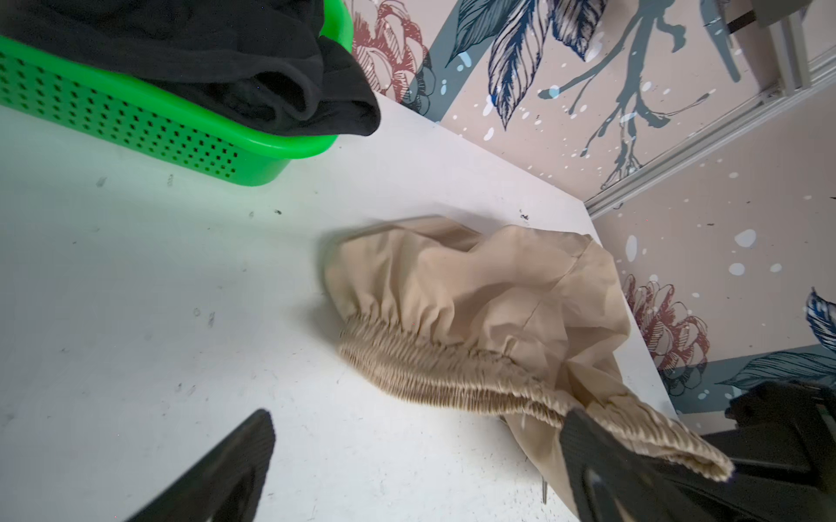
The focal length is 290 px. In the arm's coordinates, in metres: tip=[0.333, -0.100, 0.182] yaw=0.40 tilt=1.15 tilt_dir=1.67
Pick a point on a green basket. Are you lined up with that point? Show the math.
Green basket: pixel (143, 125)
Where the gripper would land if lowered vertically: (279, 449)
Error right in the picture ≈ -0.145 m
Error up in the picture ≈ 0.174 m
Picture right, in the arm's axes = (cos(yaw), sin(yaw)) = (cos(0.40), sin(0.40)) = (0.921, 0.389)
Picture up, in the arm's axes = (-sin(yaw), cos(yaw)) = (-0.389, 0.921)
Move = error right * picture right + error up * picture up = -0.145 * (0.921, 0.389) + 0.174 * (-0.389, 0.921) = (-0.201, 0.104) m
Goal = tip + move = (0.333, -0.100) + (-0.201, 0.104) = (0.132, 0.004) m
Distance to move = sqrt((-0.201)^2 + 0.104^2) = 0.226 m
Lined up (within 0.02 m)? 0.226 >= 0.02, so no
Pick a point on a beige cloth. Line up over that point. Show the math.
Beige cloth: pixel (489, 325)
Where the gripper would land if lowered vertically: (279, 449)
Error right in the picture ≈ 0.121 m
Error up in the picture ≈ 0.079 m
Picture right, in the arm's axes = (cos(yaw), sin(yaw)) = (cos(0.40), sin(0.40)) = (0.921, 0.389)
Picture up, in the arm's axes = (-sin(yaw), cos(yaw)) = (-0.389, 0.921)
Move = error right * picture right + error up * picture up = 0.121 * (0.921, 0.389) + 0.079 * (-0.389, 0.921) = (0.081, 0.120) m
Goal = tip + move = (0.333, -0.100) + (0.081, 0.120) = (0.414, 0.020) m
Distance to move = sqrt(0.081^2 + 0.120^2) = 0.145 m
Lined up already (within 0.02 m)? 0.145 >= 0.02, so no
